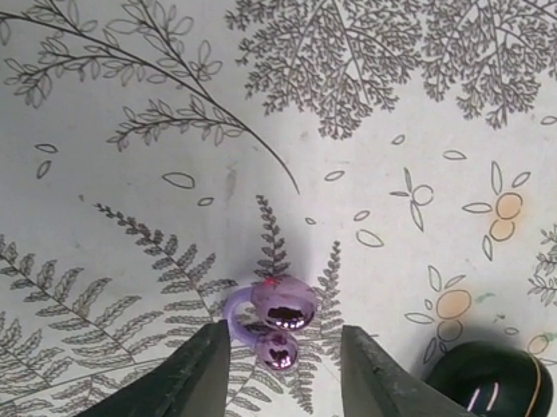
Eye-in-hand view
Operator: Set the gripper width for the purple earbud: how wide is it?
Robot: About 23 millimetres
